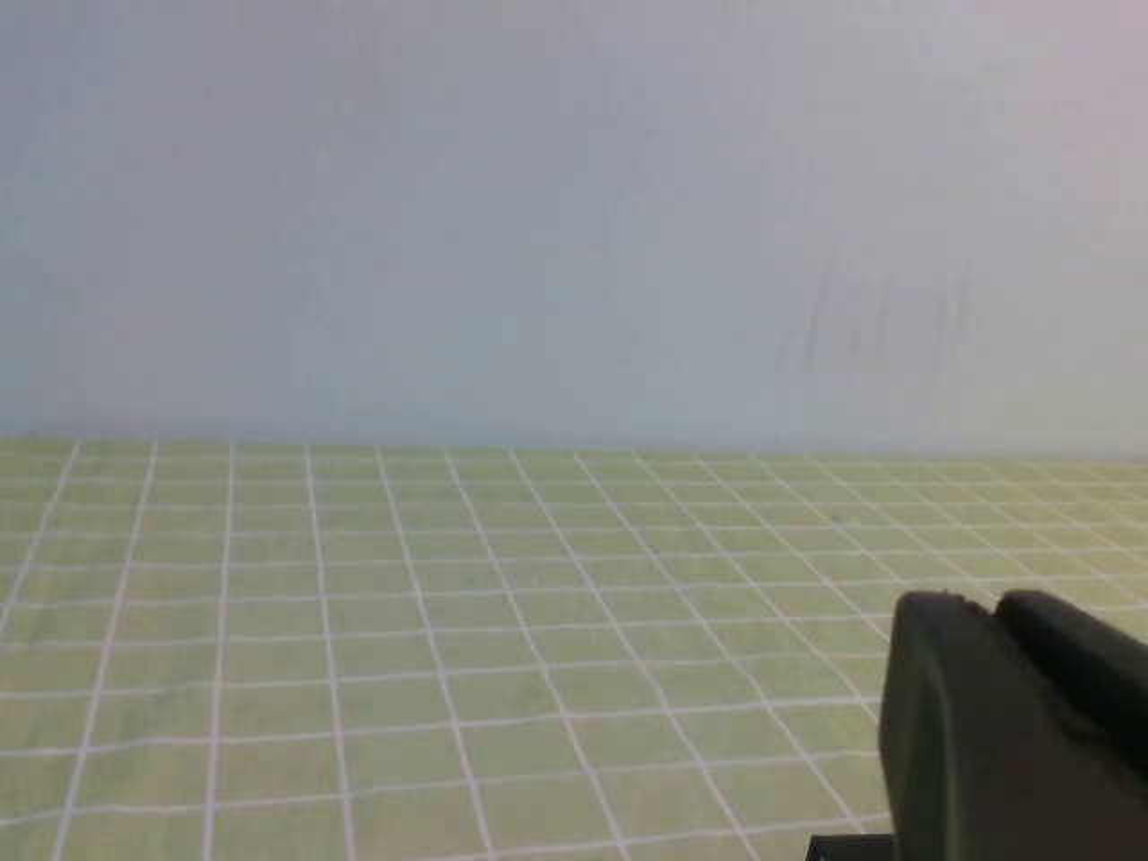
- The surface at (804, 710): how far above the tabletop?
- 0.0 centimeters
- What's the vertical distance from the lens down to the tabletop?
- 26.6 centimeters
